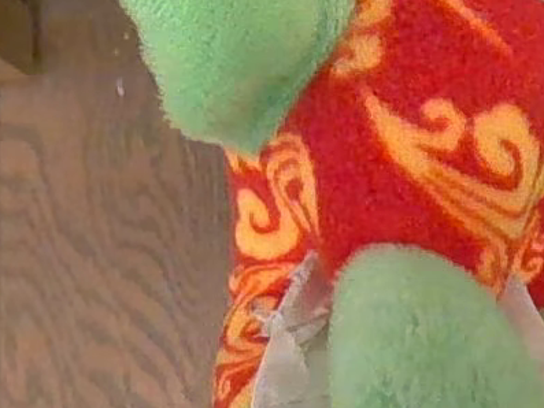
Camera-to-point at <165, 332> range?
About 59.5cm.
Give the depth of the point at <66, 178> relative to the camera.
About 61.0cm.
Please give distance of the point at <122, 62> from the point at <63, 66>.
About 4.0cm.
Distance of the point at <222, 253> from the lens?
About 59.5cm.
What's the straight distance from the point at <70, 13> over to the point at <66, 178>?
About 11.0cm.
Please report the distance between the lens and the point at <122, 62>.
About 61.2cm.
